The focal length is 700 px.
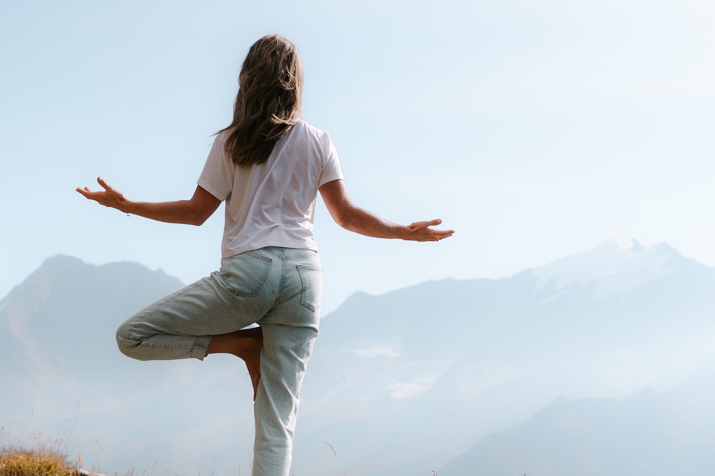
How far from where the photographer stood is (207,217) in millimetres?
3918

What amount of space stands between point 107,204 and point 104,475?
11.7ft

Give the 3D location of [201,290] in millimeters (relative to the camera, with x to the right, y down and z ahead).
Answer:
(-838, 276, 3631)

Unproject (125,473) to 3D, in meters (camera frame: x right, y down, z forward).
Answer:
(-2.69, 2.71, 7.59)

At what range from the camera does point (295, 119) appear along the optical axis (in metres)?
3.91

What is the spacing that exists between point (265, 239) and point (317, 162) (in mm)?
535

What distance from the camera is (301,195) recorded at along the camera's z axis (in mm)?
3805

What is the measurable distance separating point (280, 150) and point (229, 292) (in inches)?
32.3

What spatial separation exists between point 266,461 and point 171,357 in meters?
0.76

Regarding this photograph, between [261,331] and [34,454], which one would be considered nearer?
[261,331]

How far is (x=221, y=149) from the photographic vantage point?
3.89 metres

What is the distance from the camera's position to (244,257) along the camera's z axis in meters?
3.61

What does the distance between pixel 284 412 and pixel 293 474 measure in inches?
32.6

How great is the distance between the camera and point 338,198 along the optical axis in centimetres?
398

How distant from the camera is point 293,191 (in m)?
3.79

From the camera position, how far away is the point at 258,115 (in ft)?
12.5

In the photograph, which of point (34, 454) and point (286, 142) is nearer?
point (286, 142)

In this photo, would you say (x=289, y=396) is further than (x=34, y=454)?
No

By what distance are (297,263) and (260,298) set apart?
0.88 feet

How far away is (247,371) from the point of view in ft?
12.9

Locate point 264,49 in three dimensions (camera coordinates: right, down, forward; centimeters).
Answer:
(-53, -103, 394)
